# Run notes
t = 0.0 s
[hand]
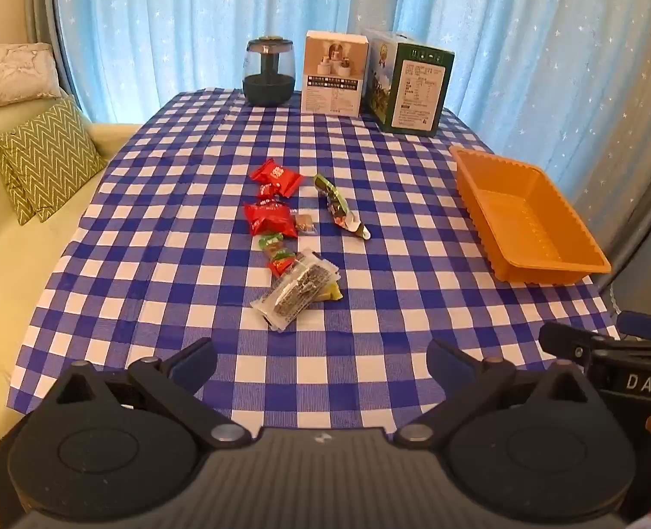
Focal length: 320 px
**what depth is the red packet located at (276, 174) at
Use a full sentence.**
Measured from the camera, the red packet located at (276, 174) is 17.8 in away.

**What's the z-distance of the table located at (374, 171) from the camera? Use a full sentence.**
From the look of it, the table located at (374, 171) is 20.7 in from the camera.

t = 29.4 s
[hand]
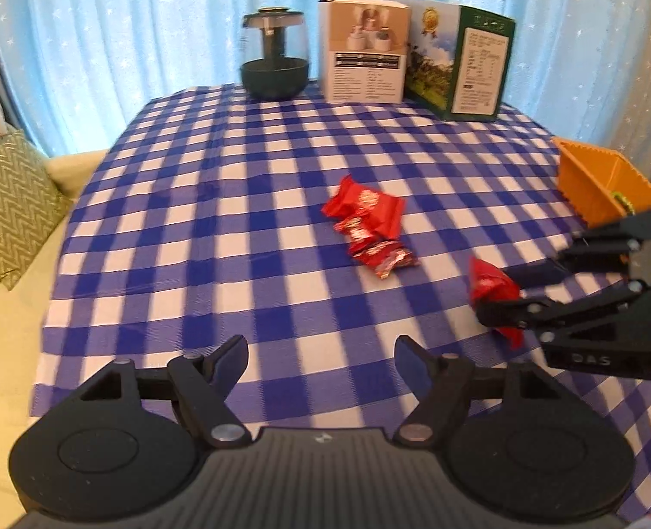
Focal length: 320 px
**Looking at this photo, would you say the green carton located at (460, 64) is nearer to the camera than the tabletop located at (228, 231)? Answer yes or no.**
no

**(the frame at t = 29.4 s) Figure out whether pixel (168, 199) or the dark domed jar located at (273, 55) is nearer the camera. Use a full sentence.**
Checking the dark domed jar located at (273, 55) against pixel (168, 199), the one with less depth is pixel (168, 199).

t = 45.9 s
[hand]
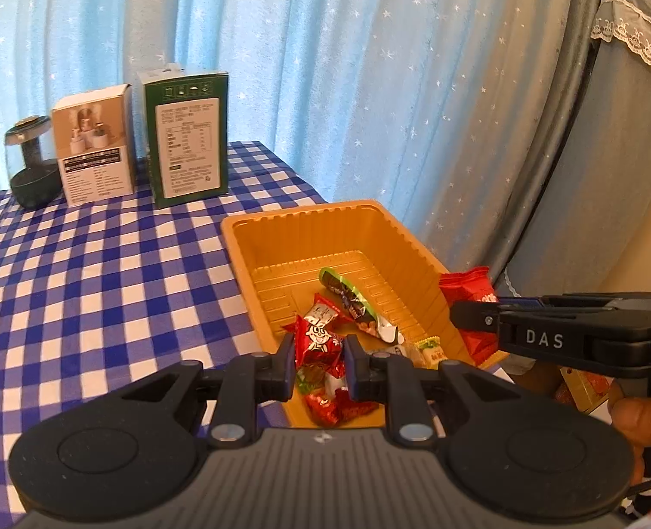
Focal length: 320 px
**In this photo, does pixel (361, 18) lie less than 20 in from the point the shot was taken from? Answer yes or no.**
no

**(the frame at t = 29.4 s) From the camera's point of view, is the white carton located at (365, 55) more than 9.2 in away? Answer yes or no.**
yes

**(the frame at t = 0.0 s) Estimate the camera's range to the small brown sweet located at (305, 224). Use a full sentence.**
Measured from the camera, the small brown sweet located at (305, 224) is 15.8 in away.

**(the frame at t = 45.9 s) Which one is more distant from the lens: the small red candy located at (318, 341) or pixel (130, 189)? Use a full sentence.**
Depth comparison of the small red candy located at (318, 341) and pixel (130, 189): the farther is pixel (130, 189).

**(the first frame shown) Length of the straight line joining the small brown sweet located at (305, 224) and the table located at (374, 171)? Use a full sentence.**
The 3D distance between the small brown sweet located at (305, 224) and the table located at (374, 171) comes to 7.7 in.

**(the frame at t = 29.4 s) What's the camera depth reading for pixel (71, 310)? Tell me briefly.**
The camera's distance to pixel (71, 310) comes out to 8.3 in.

